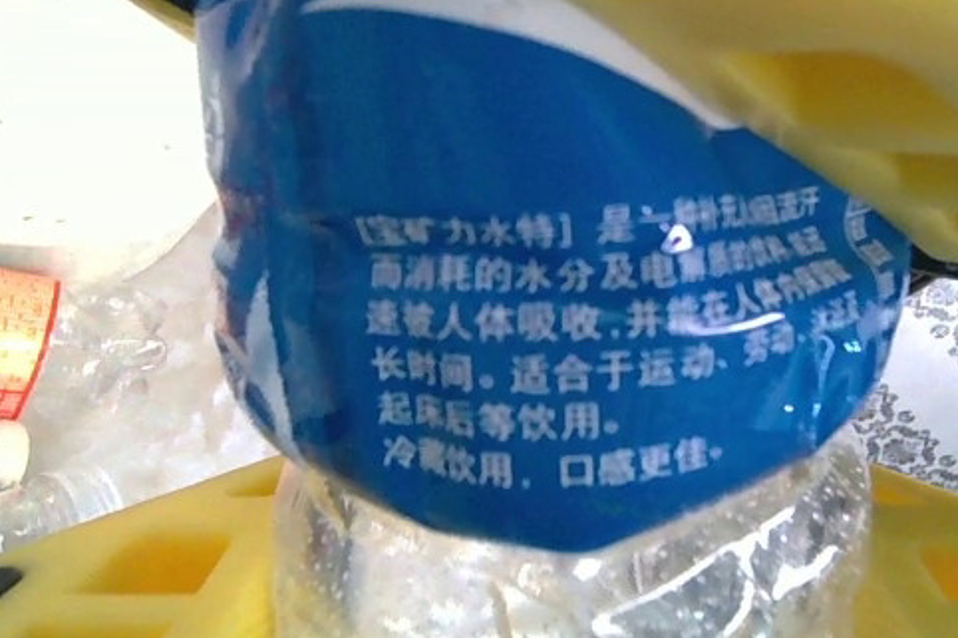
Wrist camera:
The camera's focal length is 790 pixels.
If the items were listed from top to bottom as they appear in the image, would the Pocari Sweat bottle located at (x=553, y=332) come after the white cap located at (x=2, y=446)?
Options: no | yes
no
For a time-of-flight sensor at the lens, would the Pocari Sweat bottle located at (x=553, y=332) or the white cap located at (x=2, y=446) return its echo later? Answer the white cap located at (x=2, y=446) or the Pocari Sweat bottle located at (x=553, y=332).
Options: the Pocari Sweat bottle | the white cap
the white cap
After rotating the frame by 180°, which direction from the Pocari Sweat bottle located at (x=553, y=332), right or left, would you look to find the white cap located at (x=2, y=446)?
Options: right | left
right
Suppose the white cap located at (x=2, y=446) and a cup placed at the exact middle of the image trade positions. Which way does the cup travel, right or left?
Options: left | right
left
